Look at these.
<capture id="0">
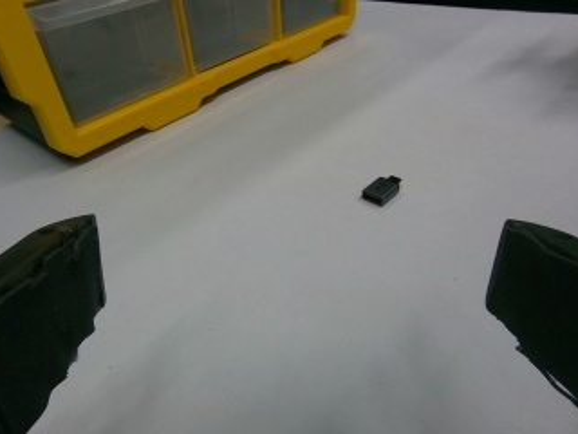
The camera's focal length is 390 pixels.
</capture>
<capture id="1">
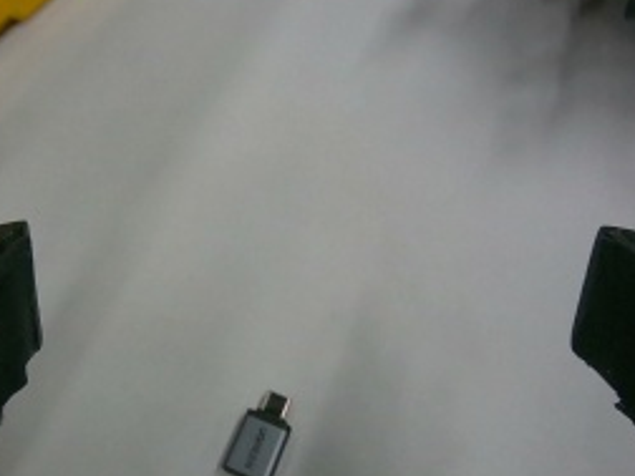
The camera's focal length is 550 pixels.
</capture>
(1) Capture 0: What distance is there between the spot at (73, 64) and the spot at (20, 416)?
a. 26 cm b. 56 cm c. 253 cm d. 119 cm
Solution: a
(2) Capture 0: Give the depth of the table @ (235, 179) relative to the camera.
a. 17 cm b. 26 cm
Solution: b
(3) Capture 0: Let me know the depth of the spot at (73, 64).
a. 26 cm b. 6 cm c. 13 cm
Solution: a
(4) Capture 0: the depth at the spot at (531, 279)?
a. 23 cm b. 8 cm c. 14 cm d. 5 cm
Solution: b
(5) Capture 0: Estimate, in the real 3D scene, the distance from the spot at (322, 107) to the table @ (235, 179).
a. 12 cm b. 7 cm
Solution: a
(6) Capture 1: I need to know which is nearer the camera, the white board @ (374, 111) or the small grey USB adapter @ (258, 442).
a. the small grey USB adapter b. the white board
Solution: a
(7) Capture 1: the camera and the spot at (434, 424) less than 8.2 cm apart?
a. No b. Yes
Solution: a
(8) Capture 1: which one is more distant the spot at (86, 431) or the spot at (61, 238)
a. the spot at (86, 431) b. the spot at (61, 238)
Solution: b
